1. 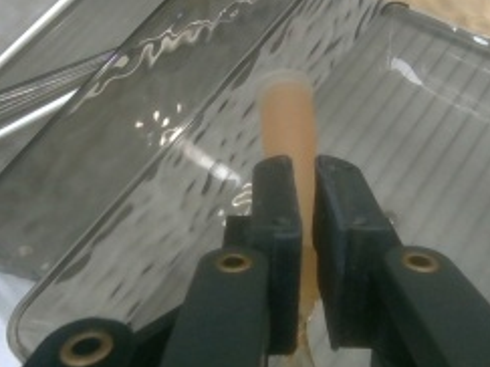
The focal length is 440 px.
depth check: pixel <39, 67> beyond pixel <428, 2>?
Yep

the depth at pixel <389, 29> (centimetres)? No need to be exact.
26cm

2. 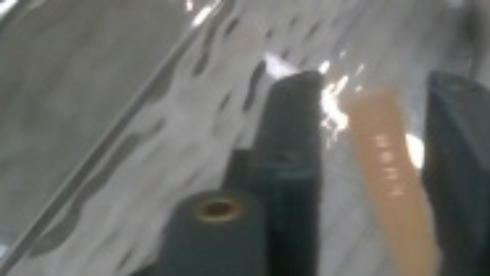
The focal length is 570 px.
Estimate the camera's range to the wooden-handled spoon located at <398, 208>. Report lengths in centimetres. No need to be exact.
17cm

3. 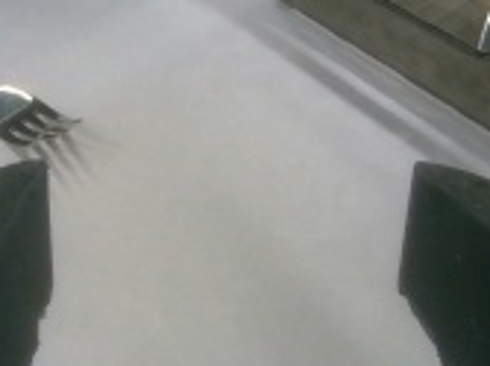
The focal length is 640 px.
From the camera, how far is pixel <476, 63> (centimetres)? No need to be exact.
23cm

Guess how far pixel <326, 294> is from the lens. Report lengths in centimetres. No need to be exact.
21cm

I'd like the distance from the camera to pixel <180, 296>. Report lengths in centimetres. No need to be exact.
21cm

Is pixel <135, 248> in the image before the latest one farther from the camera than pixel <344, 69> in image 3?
Nope

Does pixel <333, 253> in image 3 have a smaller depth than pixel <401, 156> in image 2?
Nope

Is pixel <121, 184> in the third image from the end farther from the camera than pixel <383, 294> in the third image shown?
Yep

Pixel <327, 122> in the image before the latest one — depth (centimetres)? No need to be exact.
20cm

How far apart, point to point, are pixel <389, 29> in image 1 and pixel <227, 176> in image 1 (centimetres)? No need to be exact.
14cm

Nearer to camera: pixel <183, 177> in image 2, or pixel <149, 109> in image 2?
Pixel <149, 109> in image 2

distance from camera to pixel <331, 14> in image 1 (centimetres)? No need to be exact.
22cm

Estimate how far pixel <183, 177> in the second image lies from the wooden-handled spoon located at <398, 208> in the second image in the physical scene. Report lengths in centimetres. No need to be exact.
7cm

